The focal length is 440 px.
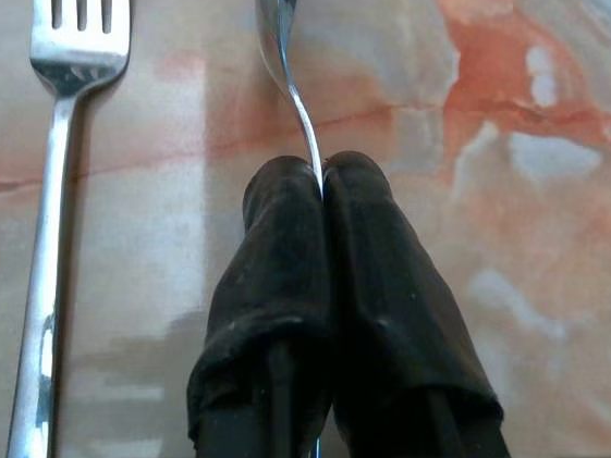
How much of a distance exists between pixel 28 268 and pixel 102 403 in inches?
1.28

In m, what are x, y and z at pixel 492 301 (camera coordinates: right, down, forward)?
(0.053, 0.021, 0.123)

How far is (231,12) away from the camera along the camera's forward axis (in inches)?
4.99

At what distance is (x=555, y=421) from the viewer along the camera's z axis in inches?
4.51

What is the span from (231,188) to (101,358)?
0.048 metres

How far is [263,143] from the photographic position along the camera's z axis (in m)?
0.116

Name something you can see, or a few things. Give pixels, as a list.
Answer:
- thin spoon (282, 48)

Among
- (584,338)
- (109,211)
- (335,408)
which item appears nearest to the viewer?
(335,408)

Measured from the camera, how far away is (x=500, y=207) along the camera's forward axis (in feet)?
0.436

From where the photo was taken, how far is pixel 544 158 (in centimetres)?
14.2

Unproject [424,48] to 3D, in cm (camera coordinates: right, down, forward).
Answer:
(3.9, -5.9, 14.2)

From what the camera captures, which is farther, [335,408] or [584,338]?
[584,338]

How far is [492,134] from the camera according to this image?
14.1 cm

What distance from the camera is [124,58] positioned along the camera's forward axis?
112 mm

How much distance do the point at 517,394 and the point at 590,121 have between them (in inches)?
3.90

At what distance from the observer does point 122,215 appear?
0.101m

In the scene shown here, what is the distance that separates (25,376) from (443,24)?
0.511ft

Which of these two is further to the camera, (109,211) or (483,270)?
(483,270)
